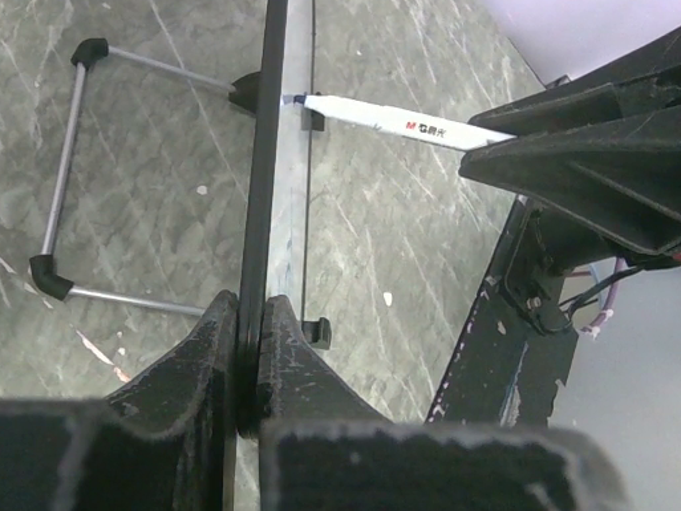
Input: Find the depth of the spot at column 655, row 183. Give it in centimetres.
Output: 20.6 centimetres
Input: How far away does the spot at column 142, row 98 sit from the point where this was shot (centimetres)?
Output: 33.7 centimetres
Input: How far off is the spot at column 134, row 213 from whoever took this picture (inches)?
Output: 12.3 inches
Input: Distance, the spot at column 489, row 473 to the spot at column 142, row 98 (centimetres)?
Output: 34.7 centimetres
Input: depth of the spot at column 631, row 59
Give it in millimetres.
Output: 203 millimetres
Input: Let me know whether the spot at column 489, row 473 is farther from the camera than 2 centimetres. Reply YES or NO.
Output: YES
